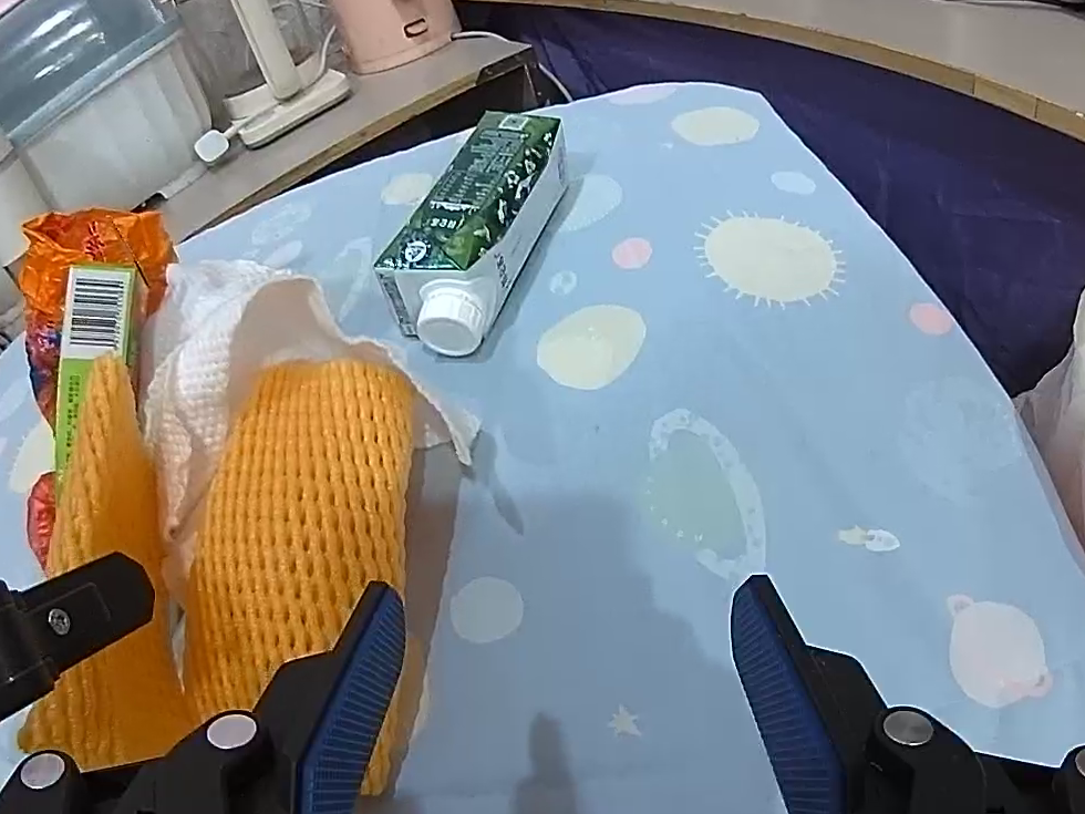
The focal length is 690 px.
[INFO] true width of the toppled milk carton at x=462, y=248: 2 in.
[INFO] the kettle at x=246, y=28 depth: 23 in.
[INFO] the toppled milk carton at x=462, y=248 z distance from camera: 11 in.
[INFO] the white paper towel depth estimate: 7 in.
